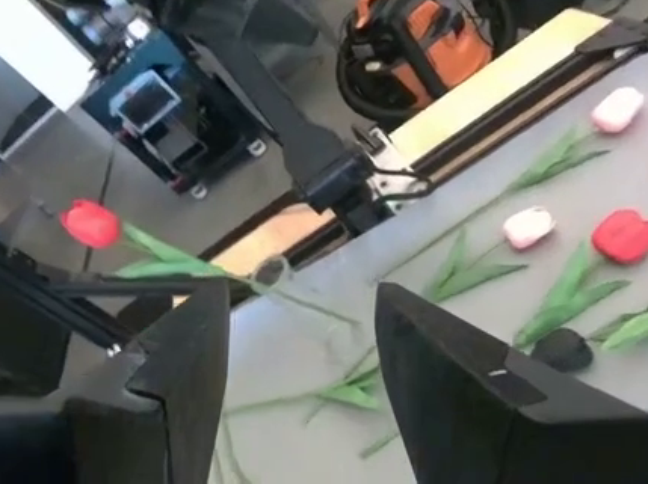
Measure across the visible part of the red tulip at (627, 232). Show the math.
Real span: about 4.3 cm
Endpoints: (611, 258), (639, 215)
Span in pixels = sqrt((639 - 611)^2 + (258 - 215)^2) = 51 px
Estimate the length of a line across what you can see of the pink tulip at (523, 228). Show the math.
Real span: about 4.5 cm
Endpoints: (508, 239), (548, 213)
Span in pixels = sqrt((548 - 508)^2 + (239 - 213)^2) = 48 px
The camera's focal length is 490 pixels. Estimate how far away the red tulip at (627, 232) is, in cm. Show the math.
Distance from the camera = focal length * real span / span in pixels = 490 * 4.3 / 51 = 41.3 cm
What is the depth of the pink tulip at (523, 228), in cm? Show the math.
Distance from the camera = focal length * real span / span in pixels = 490 * 4.5 / 48 = 45.9 cm
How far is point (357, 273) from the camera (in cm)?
60.2
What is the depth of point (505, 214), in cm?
52.1
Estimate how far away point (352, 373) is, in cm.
51.3
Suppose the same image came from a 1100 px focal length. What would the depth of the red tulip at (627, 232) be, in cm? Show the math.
Distance from the camera = focal length * real span / span in pixels = 1100 * 4.3 / 51 = 92.7 cm
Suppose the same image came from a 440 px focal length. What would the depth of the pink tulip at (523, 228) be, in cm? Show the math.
Distance from the camera = focal length * real span / span in pixels = 440 * 4.5 / 48 = 41.2 cm
